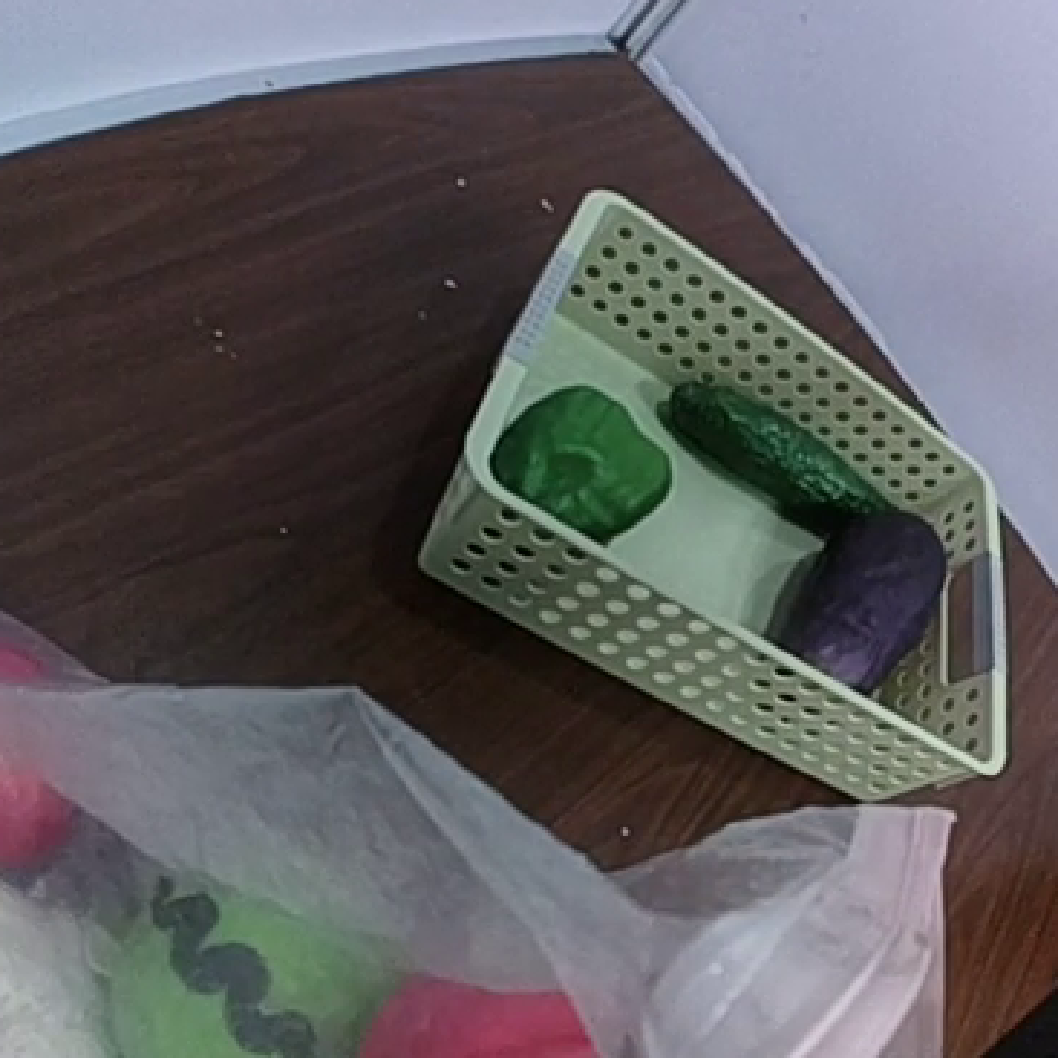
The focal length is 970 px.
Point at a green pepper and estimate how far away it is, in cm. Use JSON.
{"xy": [575, 451], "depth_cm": 39.6}
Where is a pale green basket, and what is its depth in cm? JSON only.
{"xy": [632, 312], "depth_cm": 51.2}
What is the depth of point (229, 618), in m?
0.344
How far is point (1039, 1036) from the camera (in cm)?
17.4
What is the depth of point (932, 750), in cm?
43.4
